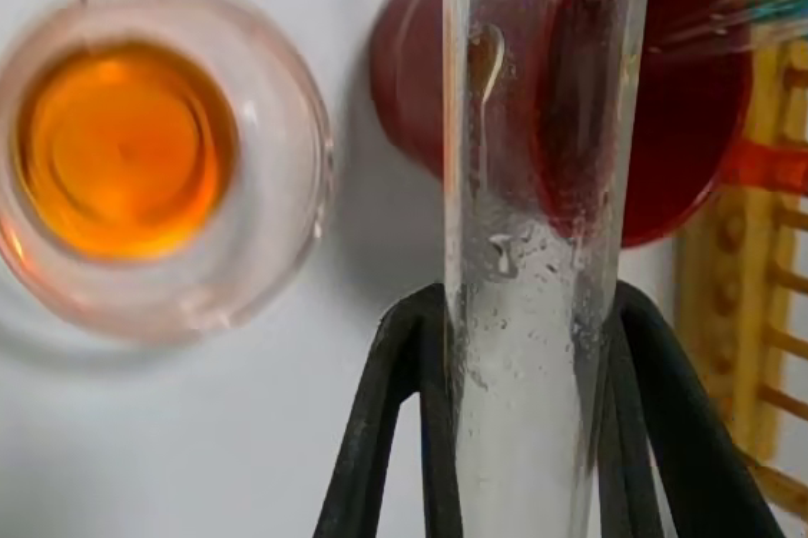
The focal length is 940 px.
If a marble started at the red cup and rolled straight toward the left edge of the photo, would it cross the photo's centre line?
Yes
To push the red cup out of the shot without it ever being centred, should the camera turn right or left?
Left
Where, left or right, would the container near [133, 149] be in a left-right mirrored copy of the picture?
Right
